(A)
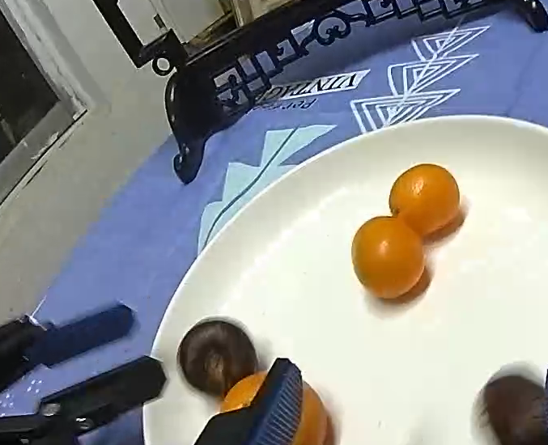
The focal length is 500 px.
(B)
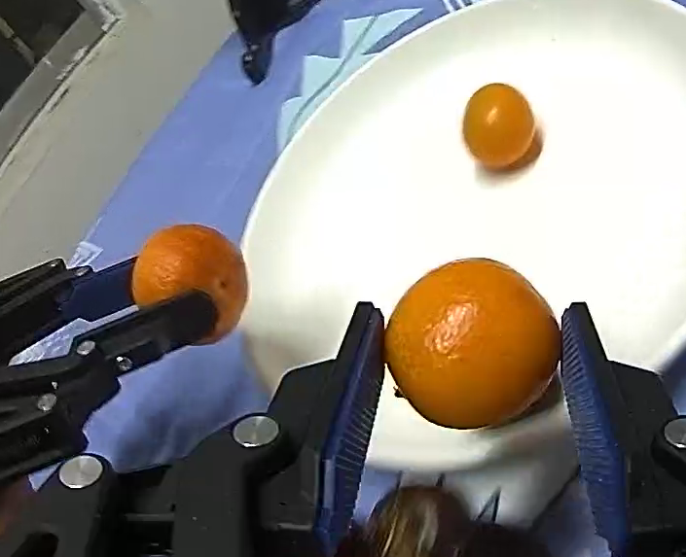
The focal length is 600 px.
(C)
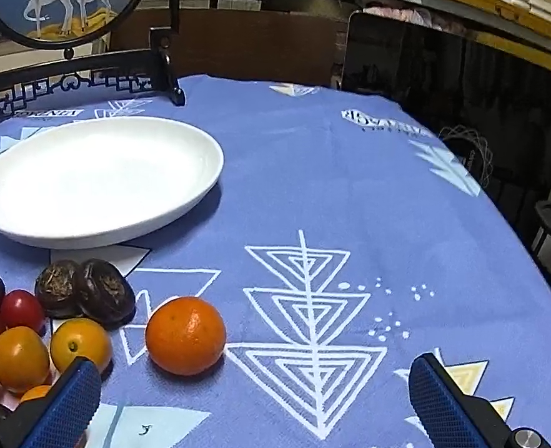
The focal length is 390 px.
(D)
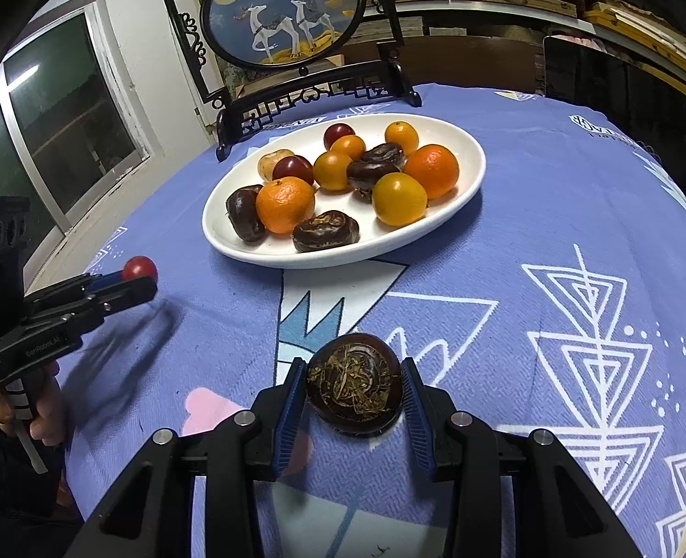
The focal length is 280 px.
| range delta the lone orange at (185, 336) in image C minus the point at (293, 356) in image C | -0.034m |
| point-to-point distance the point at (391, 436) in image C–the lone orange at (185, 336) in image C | 0.124m |
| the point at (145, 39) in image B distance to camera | 1.328m |
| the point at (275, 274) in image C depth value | 0.288m |
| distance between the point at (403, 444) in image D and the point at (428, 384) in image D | 0.032m |
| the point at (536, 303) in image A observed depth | 0.188m |
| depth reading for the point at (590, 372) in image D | 0.096m |
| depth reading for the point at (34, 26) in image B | 1.230m |
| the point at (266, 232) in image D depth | 0.227m |
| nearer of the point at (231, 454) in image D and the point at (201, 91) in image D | The point at (231, 454) in image D |
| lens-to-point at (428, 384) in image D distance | 0.122m |
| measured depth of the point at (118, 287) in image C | 0.230m |
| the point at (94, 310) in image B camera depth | 0.239m |
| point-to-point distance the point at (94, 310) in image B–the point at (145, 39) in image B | 1.292m |
